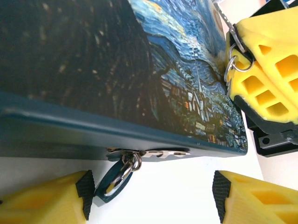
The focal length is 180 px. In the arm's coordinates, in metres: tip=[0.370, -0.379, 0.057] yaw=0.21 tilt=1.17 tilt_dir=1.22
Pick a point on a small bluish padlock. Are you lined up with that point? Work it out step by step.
Small bluish padlock: pixel (113, 181)
Spot straight below the gripper: (103, 184)
Offset right in the image ≈ -0.016 m (as if seen from straight overhead; perspective puts the point's pixel right of the landing spot)
Offset up in the image ≈ -0.001 m
Image right, in the arm's axes = (cos(yaw), sin(yaw)) = (cos(0.21), sin(0.21)) = (0.978, 0.208)
Image up, in the arm's axes = (-sin(yaw), cos(yaw)) = (-0.208, 0.978)
Move = offset right * image right + offset up * image up = -0.016 * (0.978, 0.208) + (-0.001) * (-0.208, 0.978) = (-0.015, -0.004) m
New position = tip + move = (0.370, -0.379) + (-0.015, -0.004) = (0.355, -0.383) m
Distance to move = sqrt((-0.015)^2 + (-0.004)^2) = 0.016 m
Lined up (within 0.02 m)? 0.016 < 0.02, so yes
